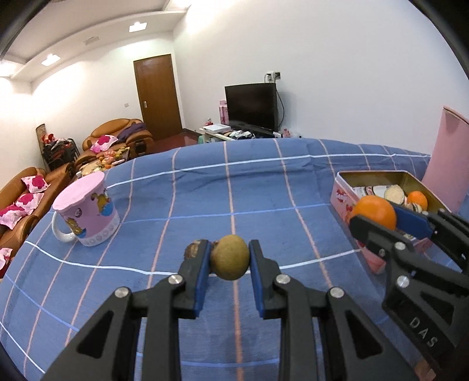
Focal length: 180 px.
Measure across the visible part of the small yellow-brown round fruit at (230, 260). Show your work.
Physical span ≈ 2.9 cm
Edge pixels: (230, 234), (230, 280)
Span in the image = 280 - 234 = 46 px
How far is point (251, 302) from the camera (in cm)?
13.9
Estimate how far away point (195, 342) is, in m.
0.110
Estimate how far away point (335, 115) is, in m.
1.013
